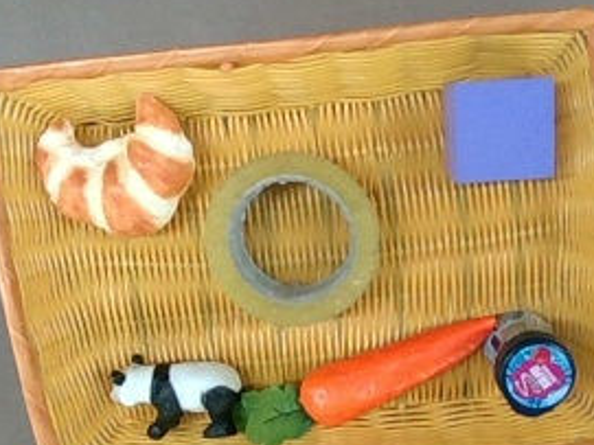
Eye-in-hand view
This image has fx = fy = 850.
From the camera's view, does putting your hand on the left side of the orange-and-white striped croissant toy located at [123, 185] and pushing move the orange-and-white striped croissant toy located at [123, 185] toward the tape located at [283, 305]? Yes.
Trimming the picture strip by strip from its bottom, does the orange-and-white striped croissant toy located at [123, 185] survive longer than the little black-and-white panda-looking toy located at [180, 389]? Yes.
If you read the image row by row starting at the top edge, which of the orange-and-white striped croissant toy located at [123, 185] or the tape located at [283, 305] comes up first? The orange-and-white striped croissant toy.
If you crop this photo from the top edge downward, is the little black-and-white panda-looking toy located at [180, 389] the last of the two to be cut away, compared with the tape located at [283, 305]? Yes.
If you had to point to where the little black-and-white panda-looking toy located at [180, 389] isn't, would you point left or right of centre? Right.
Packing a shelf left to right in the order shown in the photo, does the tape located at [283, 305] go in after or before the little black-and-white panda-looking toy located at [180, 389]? After.
